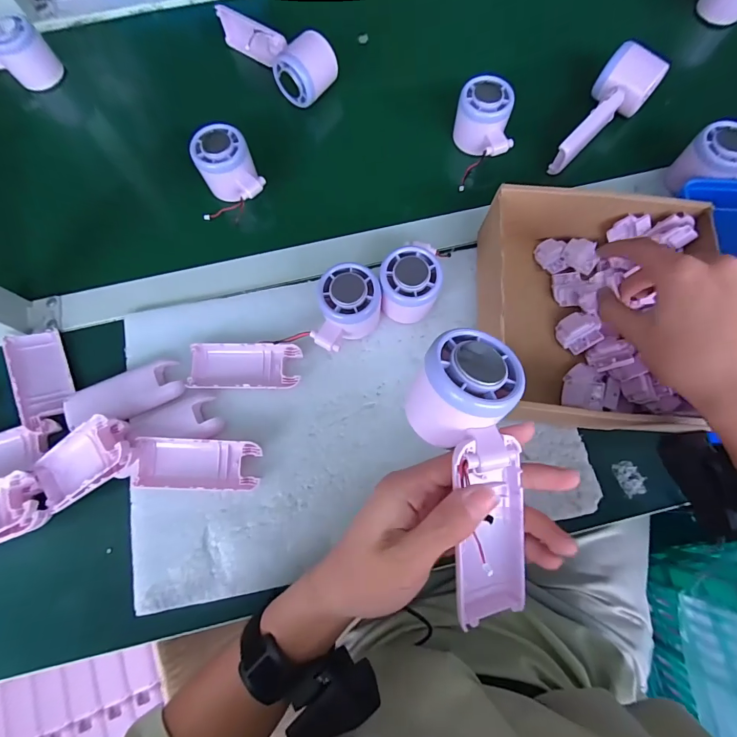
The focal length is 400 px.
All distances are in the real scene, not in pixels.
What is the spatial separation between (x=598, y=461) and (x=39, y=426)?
20.18 inches

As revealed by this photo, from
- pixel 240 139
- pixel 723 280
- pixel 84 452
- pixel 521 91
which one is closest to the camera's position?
pixel 723 280

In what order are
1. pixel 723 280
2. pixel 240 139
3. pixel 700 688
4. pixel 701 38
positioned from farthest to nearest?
pixel 701 38 → pixel 700 688 → pixel 240 139 → pixel 723 280

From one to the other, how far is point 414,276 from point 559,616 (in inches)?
16.09

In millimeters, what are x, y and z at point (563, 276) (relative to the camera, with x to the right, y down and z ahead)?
(197, -93, 397)

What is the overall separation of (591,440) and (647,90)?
394 millimetres

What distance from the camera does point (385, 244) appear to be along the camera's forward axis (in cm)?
42.1

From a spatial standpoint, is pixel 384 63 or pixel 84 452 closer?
pixel 84 452

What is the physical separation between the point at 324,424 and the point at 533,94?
0.81 meters

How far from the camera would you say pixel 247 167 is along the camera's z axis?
420 mm

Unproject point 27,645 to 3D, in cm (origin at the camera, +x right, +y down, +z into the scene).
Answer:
(-30.1, 24.5, 35.4)

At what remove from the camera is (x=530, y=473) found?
22.2cm

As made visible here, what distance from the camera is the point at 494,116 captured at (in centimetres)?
41.8

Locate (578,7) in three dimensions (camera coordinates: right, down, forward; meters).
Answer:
(0.364, -0.624, 0.683)

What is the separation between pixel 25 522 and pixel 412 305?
0.37m

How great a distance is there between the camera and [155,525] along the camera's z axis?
13.82 inches

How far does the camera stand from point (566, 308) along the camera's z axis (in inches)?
15.14

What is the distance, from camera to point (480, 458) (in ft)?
0.68

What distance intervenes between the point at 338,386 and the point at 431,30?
0.79 metres

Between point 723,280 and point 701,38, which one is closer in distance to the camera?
point 723,280

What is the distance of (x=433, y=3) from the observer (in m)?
0.73

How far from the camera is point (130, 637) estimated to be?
1.108ft

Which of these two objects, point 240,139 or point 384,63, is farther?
point 384,63
